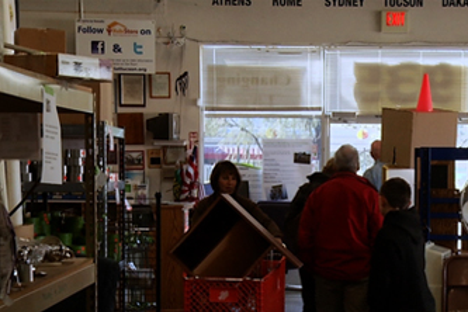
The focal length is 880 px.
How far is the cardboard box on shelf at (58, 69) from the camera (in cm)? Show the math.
Edge pixels: (4, 59), (112, 72)
Actual size ≈ 30.7 cm
Size in the image = sqrt((112 - 4)^2 + (72 - 59)^2) = 109 px
Distance = focal length * actual size / size in the image = 880 * 30.7 / 109 = 247.9 cm
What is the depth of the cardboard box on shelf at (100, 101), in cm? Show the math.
Edge pixels: (59, 114), (116, 114)
Actual size ≈ 35.5 cm
Size in the image = 116 - 59 = 57 px
Distance = focal length * actual size / size in the image = 880 * 35.5 / 57 = 548.1 cm
